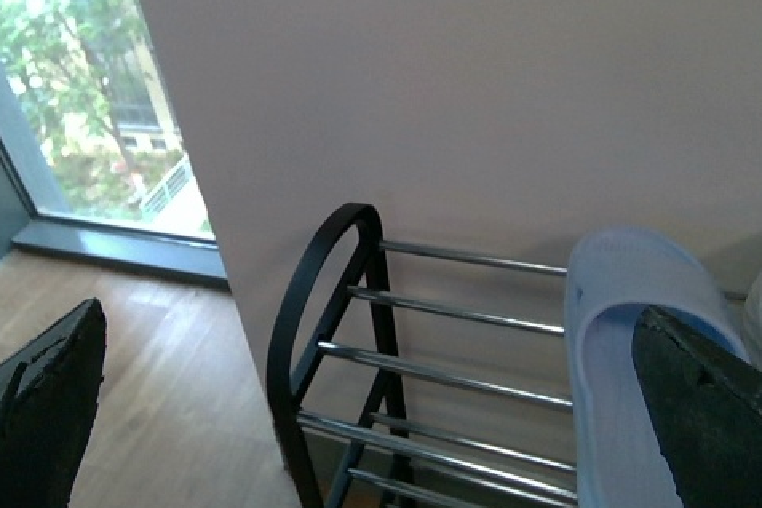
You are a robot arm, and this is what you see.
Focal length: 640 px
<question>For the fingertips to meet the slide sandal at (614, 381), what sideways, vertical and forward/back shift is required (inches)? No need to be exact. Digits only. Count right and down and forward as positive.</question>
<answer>(7, 9, 7)</answer>
